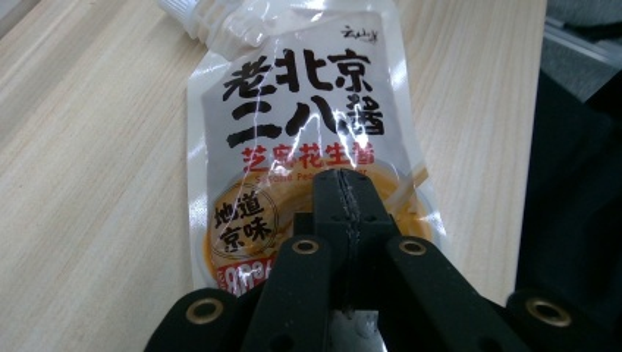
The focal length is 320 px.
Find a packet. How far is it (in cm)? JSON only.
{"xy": [298, 96], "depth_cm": 11.5}
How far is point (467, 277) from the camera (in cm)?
12.0
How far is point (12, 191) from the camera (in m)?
0.111
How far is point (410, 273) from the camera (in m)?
0.062
